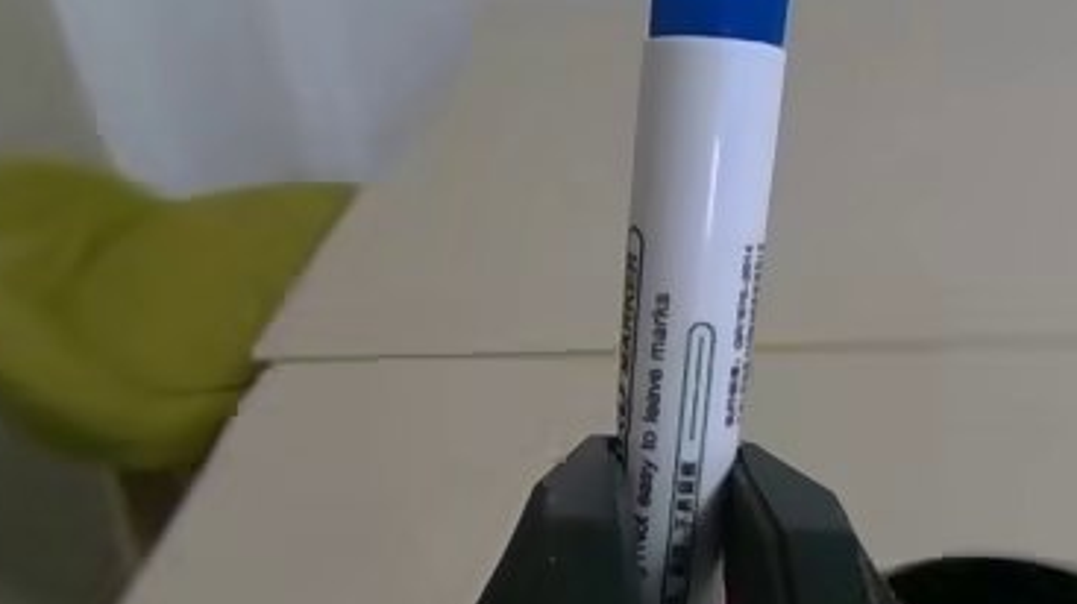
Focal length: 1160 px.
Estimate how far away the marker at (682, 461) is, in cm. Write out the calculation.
Real size ~ 1.2 cm
Edges: (619, 455), (730, 467)
Size in the image = sqrt((730 - 619)**2 + (467 - 455)**2) = 112 px
Distance from the camera = focal length * real size / size in the image = 1160 * 1.2 / 112 = 12.4 cm
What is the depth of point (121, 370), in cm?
72.0
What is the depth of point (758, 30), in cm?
10.8
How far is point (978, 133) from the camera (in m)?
0.636
